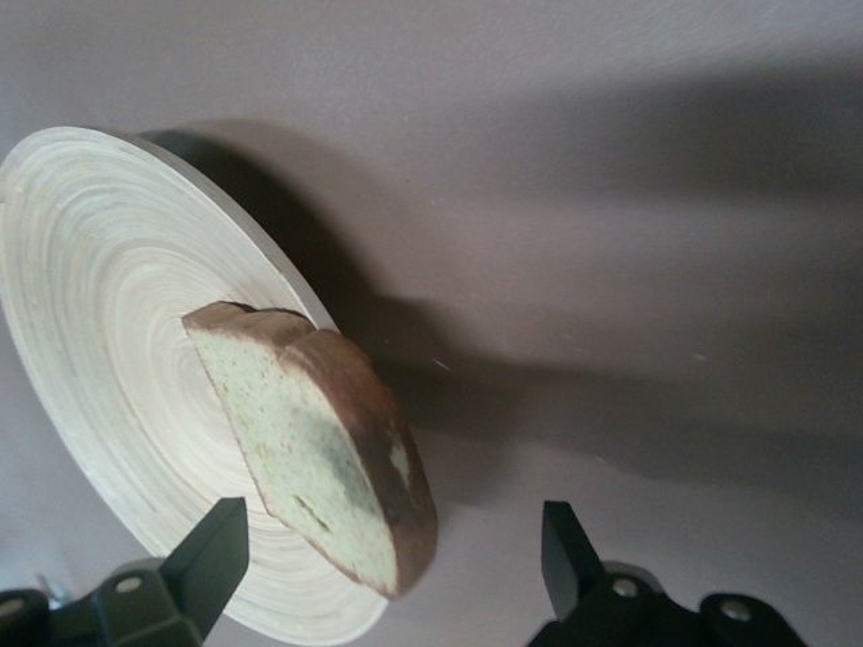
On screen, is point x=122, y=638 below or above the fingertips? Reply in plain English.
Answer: In the picture, point x=122, y=638 is below the fingertips.
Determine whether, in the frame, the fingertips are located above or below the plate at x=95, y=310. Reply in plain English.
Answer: In the frame, the fingertips are below the plate at x=95, y=310.
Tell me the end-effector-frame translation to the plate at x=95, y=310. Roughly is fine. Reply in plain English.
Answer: The TCP reaches the plate at x=95, y=310 after a tool-frame translation of 19 centimeters left, 5 centimeters up and 15 centimeters forward.
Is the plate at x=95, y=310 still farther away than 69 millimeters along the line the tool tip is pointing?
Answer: yes
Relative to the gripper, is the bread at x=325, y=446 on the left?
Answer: yes
